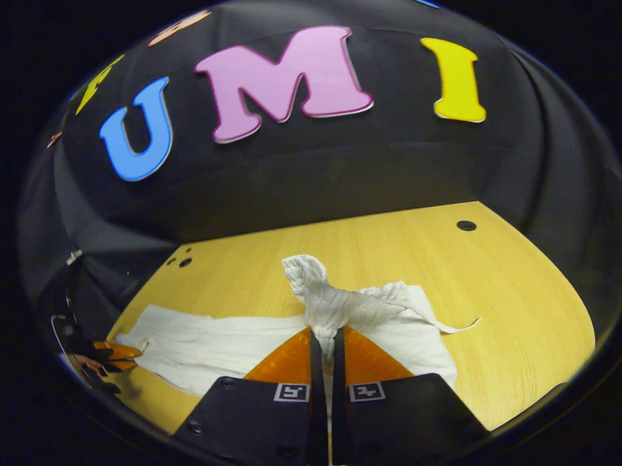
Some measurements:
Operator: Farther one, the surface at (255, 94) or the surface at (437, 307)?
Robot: The surface at (255, 94)
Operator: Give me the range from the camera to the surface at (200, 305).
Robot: 15.4 in
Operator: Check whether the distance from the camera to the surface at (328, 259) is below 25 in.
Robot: Yes
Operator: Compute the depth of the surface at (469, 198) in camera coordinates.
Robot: 20.0 in
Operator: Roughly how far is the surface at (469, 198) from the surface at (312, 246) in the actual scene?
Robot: 20.4 in
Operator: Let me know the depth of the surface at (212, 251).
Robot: 23.8 in
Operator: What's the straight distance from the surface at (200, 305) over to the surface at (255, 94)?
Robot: 20.8 in
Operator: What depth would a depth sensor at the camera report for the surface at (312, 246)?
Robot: 20.1 in
